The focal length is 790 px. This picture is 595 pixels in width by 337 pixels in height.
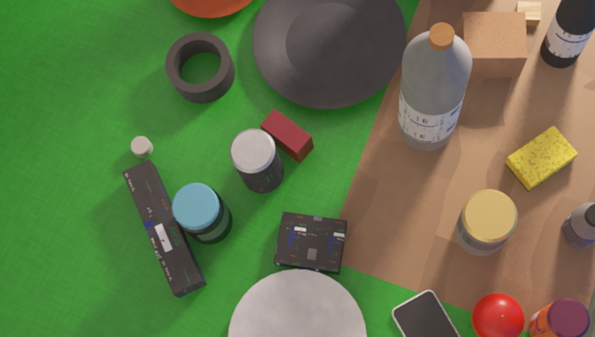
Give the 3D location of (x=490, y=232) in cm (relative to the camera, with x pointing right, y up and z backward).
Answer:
(25.8, -8.6, -106.2)

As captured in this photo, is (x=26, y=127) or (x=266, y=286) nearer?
(x=266, y=286)

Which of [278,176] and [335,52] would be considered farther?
[335,52]

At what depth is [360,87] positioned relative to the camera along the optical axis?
124.3 cm

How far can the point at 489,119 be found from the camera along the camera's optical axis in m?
1.222

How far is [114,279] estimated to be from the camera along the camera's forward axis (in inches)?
47.53

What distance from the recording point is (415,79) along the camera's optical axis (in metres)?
0.995

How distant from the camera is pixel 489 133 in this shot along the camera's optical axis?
1216mm

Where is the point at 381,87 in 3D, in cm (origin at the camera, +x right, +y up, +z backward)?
(13.0, 12.6, -123.0)

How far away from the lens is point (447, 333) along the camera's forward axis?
44.44 inches

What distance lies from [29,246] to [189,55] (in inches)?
15.55

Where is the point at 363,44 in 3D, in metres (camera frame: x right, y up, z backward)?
(0.107, 0.199, -1.275)

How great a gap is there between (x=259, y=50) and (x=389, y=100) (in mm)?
224

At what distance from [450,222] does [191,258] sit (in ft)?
1.269

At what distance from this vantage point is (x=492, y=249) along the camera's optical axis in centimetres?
111.7

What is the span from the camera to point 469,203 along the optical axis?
1.076 m

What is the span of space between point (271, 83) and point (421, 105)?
0.292 meters

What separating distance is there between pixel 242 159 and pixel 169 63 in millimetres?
239

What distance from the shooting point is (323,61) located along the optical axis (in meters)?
1.273

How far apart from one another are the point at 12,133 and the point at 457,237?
0.729m
